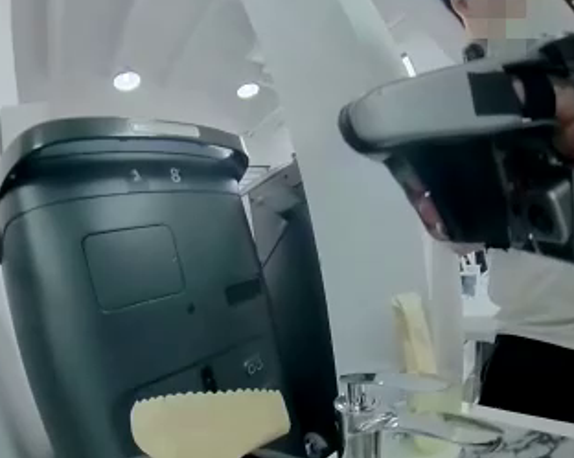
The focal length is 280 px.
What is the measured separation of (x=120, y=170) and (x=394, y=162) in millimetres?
404

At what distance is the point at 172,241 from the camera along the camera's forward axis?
44.3 cm

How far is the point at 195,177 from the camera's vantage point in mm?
523

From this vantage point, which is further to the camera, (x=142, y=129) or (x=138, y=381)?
(x=142, y=129)

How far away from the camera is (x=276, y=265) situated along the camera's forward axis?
90.2 cm

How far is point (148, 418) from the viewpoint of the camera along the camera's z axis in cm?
6.6

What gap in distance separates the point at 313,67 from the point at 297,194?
36.1cm

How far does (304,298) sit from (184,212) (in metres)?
0.499

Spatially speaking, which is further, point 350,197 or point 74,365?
point 350,197

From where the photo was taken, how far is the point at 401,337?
1.269ft

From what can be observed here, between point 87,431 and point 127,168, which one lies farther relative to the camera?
point 127,168

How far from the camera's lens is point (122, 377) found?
309 mm

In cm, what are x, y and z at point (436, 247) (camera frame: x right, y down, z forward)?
(26.4, 2.2, 49.2)

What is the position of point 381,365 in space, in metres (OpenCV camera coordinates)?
(0.208, 0.266, 0.535)

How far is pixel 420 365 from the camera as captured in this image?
1.206ft

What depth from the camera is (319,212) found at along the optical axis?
2.067 feet

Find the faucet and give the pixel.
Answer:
(374, 422)

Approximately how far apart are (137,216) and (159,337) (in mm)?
200

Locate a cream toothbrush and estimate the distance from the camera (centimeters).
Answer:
(210,438), 7.0 centimeters
